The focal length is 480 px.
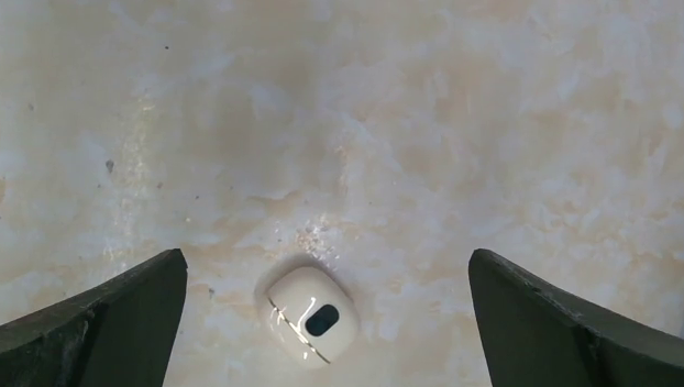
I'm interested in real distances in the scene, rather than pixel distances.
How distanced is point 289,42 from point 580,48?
0.547ft

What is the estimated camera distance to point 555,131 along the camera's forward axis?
27.9 centimetres

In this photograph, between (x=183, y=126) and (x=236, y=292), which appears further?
(x=236, y=292)

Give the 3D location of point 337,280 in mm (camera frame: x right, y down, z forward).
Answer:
(-3, 50, 272)

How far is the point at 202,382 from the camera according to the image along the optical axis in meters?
0.268

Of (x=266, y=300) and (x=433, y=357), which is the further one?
(x=433, y=357)

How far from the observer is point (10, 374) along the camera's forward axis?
0.222ft

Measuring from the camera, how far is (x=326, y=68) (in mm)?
248

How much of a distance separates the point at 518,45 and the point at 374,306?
0.169 metres

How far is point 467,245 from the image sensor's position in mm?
283

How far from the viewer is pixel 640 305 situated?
1.035 feet

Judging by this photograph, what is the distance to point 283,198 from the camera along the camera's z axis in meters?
0.257

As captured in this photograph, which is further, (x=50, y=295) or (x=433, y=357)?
(x=433, y=357)

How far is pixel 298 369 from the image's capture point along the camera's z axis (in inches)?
10.93

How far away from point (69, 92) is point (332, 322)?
174 millimetres

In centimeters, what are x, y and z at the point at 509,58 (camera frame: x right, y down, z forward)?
(9.4, -7.5, 26.5)

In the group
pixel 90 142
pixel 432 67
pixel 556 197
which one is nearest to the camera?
pixel 90 142

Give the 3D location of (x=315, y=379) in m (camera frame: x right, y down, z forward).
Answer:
(-0.016, 0.110, 0.281)

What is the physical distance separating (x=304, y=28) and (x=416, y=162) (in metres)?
0.094

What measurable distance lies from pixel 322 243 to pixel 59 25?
16.8 centimetres

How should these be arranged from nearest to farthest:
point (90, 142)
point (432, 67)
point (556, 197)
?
point (90, 142) → point (432, 67) → point (556, 197)

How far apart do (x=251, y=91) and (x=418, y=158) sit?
0.098 meters

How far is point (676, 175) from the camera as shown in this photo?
11.85 inches
